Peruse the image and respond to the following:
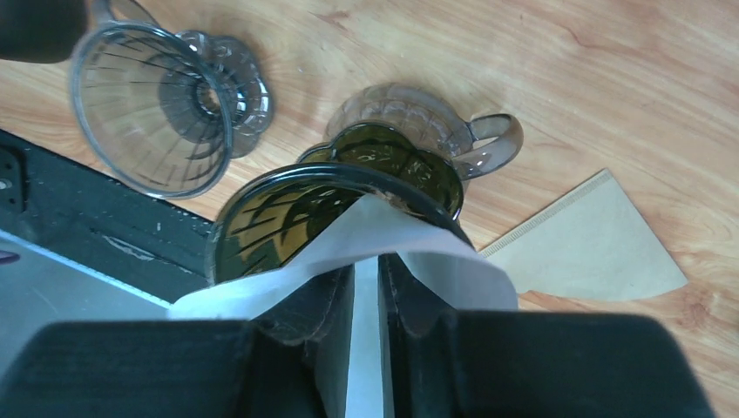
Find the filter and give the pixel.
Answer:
[453,271]

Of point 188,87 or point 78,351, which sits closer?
point 78,351

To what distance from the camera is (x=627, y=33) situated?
22.8 centimetres

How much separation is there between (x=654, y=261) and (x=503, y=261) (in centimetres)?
11.1

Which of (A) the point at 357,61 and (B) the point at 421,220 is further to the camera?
(A) the point at 357,61

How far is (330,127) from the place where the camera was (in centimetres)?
28.7

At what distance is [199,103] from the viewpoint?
0.947ft

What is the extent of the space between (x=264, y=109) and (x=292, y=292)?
219mm

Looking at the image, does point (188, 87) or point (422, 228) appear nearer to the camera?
point (422, 228)

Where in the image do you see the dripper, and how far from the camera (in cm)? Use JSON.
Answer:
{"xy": [288, 209], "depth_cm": 15.5}

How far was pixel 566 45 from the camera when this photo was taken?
23.6 centimetres

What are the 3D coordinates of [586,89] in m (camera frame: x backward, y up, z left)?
(-0.245, 0.078, -0.146)

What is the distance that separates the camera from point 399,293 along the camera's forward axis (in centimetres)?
9.3

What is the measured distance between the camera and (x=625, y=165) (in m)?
0.261

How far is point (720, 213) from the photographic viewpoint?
263 millimetres

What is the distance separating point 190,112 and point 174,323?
11.39 inches

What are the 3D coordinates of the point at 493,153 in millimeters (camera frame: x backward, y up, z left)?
(-193, 27, -66)

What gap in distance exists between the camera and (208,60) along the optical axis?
10.42 inches

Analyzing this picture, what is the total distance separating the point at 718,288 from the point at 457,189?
0.859 ft
